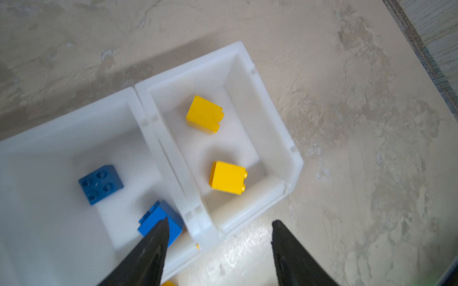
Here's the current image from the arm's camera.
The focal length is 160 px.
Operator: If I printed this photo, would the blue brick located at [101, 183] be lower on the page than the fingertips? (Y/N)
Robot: N
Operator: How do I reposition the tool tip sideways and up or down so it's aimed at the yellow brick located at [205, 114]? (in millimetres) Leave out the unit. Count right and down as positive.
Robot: [-17, -22]
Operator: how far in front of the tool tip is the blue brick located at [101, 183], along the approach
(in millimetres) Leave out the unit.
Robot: 84
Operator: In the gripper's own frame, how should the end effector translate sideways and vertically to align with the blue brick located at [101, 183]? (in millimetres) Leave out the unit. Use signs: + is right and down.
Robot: [-136, 38]
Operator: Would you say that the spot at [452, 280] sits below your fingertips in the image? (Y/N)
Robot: Y
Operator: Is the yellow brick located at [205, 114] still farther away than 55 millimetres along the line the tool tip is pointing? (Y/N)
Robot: Y
